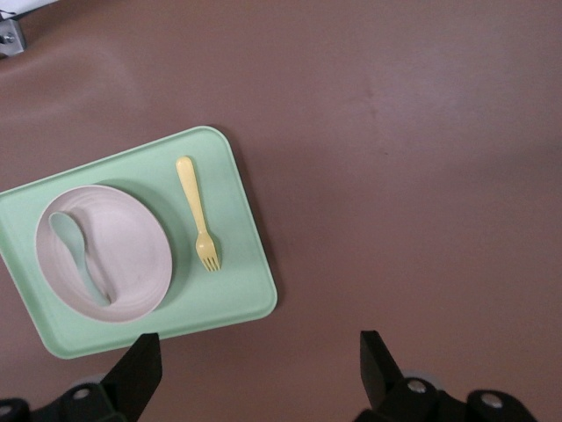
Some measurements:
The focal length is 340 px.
<question>Pushing the plate near (127, 246) leftward: does that bring it nearer the image centre?</question>
<answer>no</answer>
<question>Suppose the plate near (127, 246) gets nudged to the left in the picture; would it end up more centred?</question>
<answer>no</answer>
